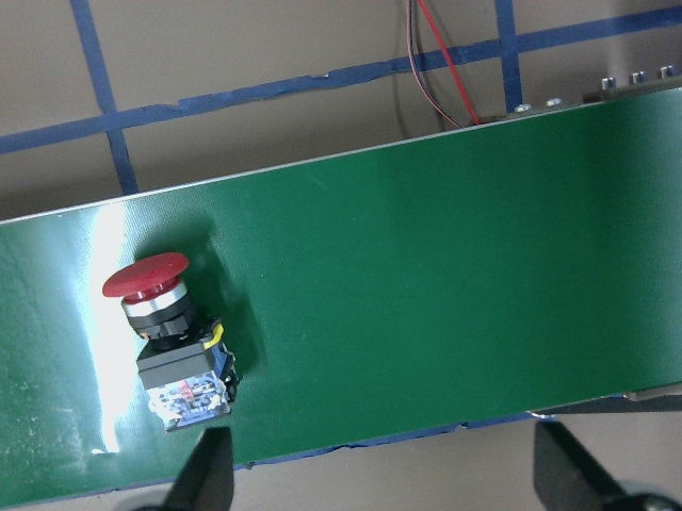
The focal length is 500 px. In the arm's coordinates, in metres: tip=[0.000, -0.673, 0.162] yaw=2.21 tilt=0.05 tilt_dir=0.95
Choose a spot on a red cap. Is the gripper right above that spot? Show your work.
Red cap: pixel (147, 277)
Going straight down, the gripper lands at: (363, 339)
Offset right in the image ≈ -0.095 m
Offset up in the image ≈ 0.041 m
Image right, in the arm's axes = (cos(yaw), sin(yaw)) = (cos(2.21), sin(2.21)) = (-0.597, 0.803)
Image up, in the arm's axes = (-sin(yaw), cos(yaw)) = (-0.803, -0.597)
Move = offset right × image right + offset up × image up = -0.095 × (-0.597, 0.803) + 0.041 × (-0.803, -0.597) = (0.024, -0.101) m
Target = tip + move = (0.000, -0.673) + (0.024, -0.101) = (0.024, -0.774) m
Length of the move = √(0.024² + (-0.101)²) = 0.104 m
Lined up (within 0.02 m)? 0.104 ≥ 0.02, so no
